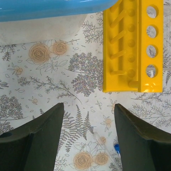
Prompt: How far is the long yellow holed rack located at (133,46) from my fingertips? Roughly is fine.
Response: Around 22cm

